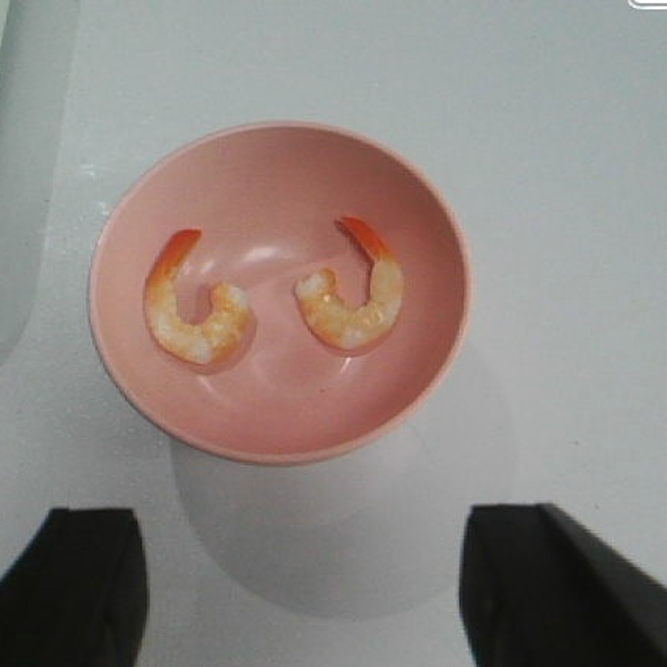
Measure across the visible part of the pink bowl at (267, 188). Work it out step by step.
True size ≈ 13.4 cm
Edge pixels: (89, 293), (469, 293)
Size in the image = 469 − 89 = 380 px
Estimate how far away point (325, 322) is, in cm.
31.7
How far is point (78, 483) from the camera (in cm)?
30.7
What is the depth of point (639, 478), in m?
0.300
